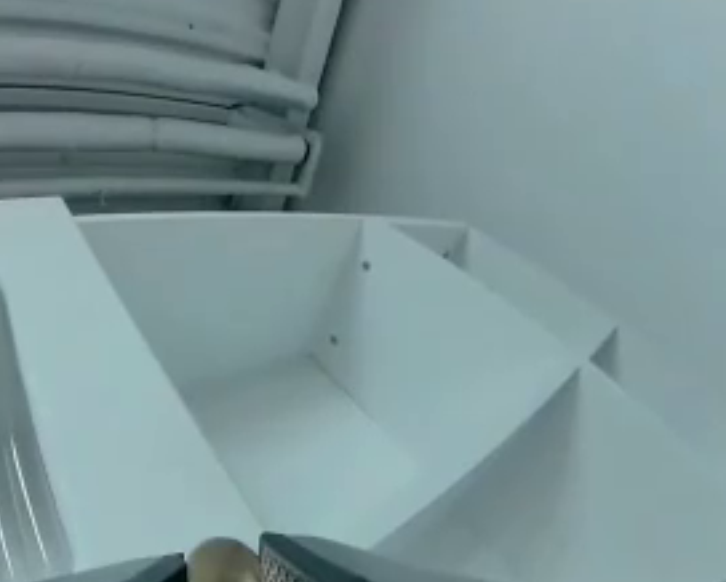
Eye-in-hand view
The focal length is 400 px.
**Question:** Tell me the distance from the camera to the spot at pixel <452, 185>. (Unit: mm)
**Answer:** 1128 millimetres

**Question:** Tell me the distance from the camera to the spot at pixel <257, 60>. (Unit: mm)
**Answer:** 1375 millimetres

**Question:** Tell me the distance from the camera to the knob near <225, 577>. (Unit: mm)
**Answer:** 89 millimetres

